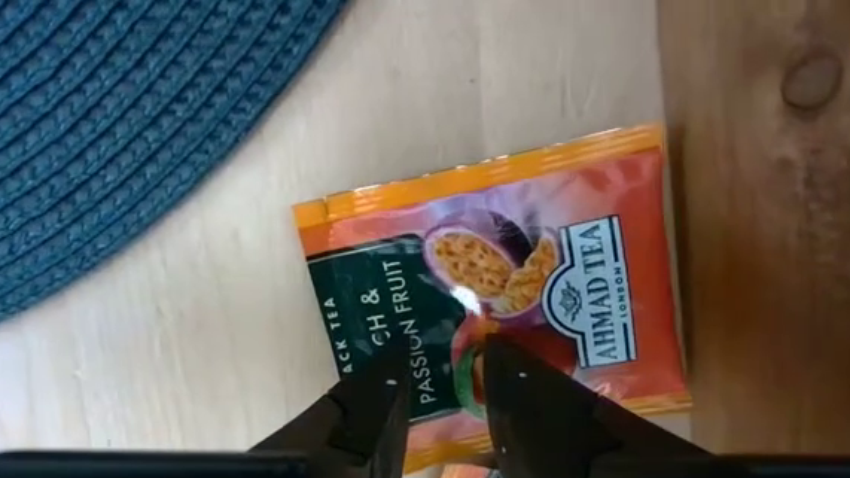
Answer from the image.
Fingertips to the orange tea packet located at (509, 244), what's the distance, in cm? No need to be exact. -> 3 cm
